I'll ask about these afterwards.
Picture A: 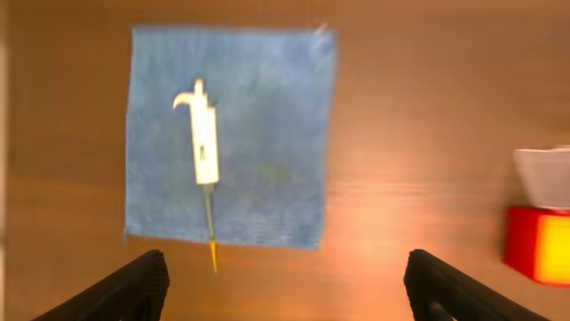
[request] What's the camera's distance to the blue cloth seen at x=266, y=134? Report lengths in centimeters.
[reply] approximately 40 cm
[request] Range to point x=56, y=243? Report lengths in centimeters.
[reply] approximately 43 cm
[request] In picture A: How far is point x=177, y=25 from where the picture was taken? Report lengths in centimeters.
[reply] approximately 41 cm
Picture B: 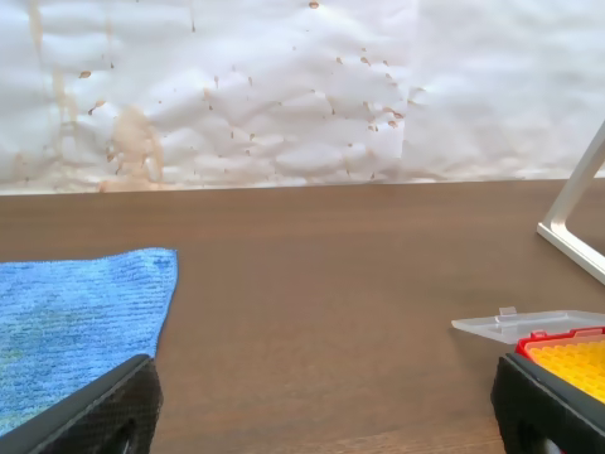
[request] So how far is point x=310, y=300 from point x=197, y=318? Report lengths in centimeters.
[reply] approximately 11 cm
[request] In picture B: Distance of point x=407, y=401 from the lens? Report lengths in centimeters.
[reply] approximately 29 cm
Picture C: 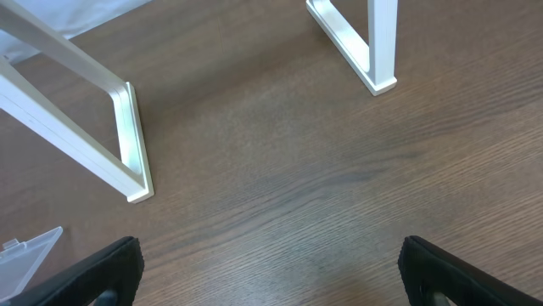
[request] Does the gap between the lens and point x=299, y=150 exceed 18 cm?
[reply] yep
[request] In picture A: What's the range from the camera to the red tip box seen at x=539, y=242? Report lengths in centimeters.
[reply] approximately 34 cm
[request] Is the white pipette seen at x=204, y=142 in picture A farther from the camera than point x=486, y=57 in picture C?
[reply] yep
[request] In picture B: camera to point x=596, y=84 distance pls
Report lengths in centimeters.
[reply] approximately 63 cm
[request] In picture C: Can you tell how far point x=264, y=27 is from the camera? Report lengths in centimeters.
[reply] approximately 37 cm
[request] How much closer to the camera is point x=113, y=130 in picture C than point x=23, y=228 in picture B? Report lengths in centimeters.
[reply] 13 cm
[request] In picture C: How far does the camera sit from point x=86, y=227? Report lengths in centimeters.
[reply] approximately 30 cm
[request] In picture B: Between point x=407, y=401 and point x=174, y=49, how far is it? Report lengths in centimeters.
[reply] approximately 48 cm
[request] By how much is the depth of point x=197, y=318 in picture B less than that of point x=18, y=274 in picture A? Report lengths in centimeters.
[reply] 7 cm
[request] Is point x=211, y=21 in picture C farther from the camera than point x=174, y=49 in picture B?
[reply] nope
